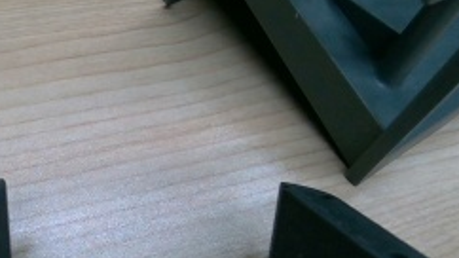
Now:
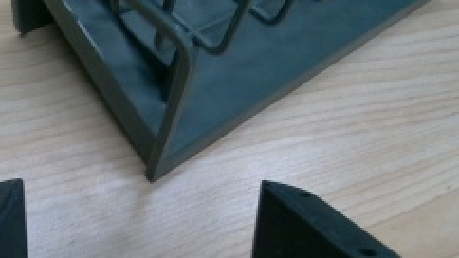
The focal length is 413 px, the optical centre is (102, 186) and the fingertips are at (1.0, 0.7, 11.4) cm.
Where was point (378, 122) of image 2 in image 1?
out of view
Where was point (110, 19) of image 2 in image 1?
out of view
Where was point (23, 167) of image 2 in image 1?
[190, 162]
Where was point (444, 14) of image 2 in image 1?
out of view
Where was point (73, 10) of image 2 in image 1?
out of view
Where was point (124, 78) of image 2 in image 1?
[331, 47]
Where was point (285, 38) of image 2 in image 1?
out of view
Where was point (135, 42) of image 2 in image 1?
[340, 2]
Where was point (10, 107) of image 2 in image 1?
[165, 89]
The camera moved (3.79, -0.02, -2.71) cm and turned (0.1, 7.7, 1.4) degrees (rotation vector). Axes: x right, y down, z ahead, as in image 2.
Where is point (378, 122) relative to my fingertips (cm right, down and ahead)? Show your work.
Same point in image 1: out of view, so can't triangulate
Depth ≈ 18.1 cm
Right of the camera = (x - centre x) * depth / focal length = (378 - 102) * 18.1 / 413 = 12.1 cm
Down from the camera = (y - centre y) * depth / focal length = (122 - 186) * 18.1 / 413 = -2.8 cm
From the fingertips = (right, down, depth) - fingertips = (12.1, -2.8, 18.1) - (1.0, 0.7, 11.4) = (11.1, -3.5, 6.7) cm
Is that point where the fingertips would close? no
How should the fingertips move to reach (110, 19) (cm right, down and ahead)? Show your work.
Same point in image 1: out of view, so can't triangulate
Depth ≈ 14.6 cm
Right of the camera = (x - centre x) * depth / focal length = (110 - 102) * 14.6 / 413 = 0.3 cm
Down from the camera = (y - centre y) * depth / focal length = (19 - 186) * 14.6 / 413 = -5.9 cm
From the fingertips = (right, down, depth) - fingertips = (0.3, -5.9, 14.6) - (1.0, 0.7, 11.4) = (-0.7, -6.6, 3.2) cm
Is that point where the fingertips would close? no
